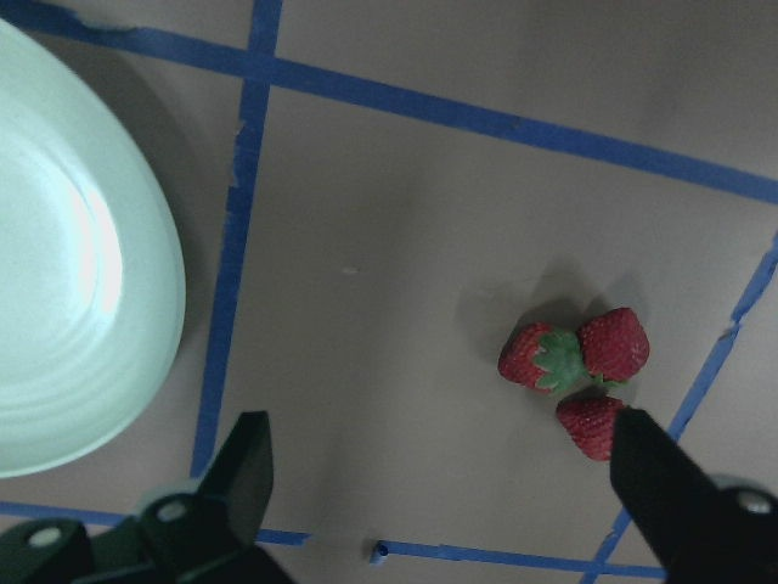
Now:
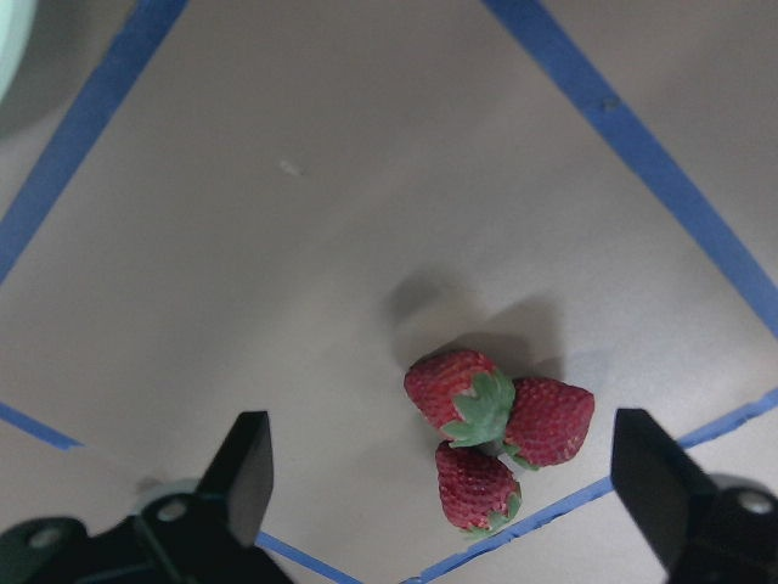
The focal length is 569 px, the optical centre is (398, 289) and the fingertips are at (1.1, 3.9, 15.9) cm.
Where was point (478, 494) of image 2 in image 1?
[599, 426]
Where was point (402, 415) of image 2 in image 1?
[516, 398]
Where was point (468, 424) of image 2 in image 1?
[552, 372]
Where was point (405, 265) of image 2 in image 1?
[454, 292]
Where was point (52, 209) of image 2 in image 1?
[226, 374]
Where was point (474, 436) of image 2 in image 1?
[561, 378]
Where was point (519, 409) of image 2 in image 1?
[586, 347]
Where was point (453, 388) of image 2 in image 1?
[528, 354]
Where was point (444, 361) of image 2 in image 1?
[515, 341]
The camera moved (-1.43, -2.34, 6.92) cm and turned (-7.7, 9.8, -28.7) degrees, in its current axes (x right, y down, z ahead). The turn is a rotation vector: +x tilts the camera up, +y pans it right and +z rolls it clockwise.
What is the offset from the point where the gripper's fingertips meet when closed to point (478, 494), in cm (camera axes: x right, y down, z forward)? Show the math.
In image 1: (599, 426)
Lens distortion: small
Without the rotation = (599, 426) rotated by (7.7, -9.8, 28.7) degrees = (429, 398)
Shift in y = 398 - 494 = -96 px
Pixels from centre = 398 - 289 = 109 px
Depth = (focal length * move down - pixels from centre * move ahead) / shift = (569 * (-2.34) - 109 * 6.92) / (-96) = (-1331.46 - 754.28) / (-96) = -2085.74 / (-96) = 21.7 cm
Right of the camera = (x - centre x) * depth / focal length = (478 - 398) * 21.7 / 569 = 3.1 cm
Down from the camera = (y - centre y) * depth / focal length = (494 - 289) * 21.7 / 569 = 7.8 cm
From the fingertips = (right, down, depth) - fingertips = (3.1, 7.8, 21.7) - (1.1, 3.9, 15.9) = (2.0, 3.9, 5.8) cm
Between the fingers? no
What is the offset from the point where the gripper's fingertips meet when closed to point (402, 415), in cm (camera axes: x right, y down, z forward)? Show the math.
In image 1: (516, 398)
Lens distortion: small
Without the rotation = (516, 398) rotated by (7.7, -9.8, 28.7) degrees = (374, 340)
Shift in y = 340 - 415 = -75 px
Pixels from centre = 340 - 289 = 51 px
Depth = (focal length * move down - pixels from centre * move ahead) / shift = (569 * (-2.34) - 51 * 6.92) / (-75) = (-1331.46 - 352.92) / (-75) = -1684.38 / (-75) = 22.5 cm
Right of the camera = (x - centre x) * depth / focal length = (402 - 398) * 22.5 / 569 = 0.2 cm
Down from the camera = (y - centre y) * depth / focal length = (415 - 289) * 22.5 / 569 = 5.0 cm
From the fingertips = (right, down, depth) - fingertips = (0.2, 5.0, 22.5) - (1.1, 3.9, 15.9) = (-0.9, 1.1, 6.6) cm
Between the fingers? no
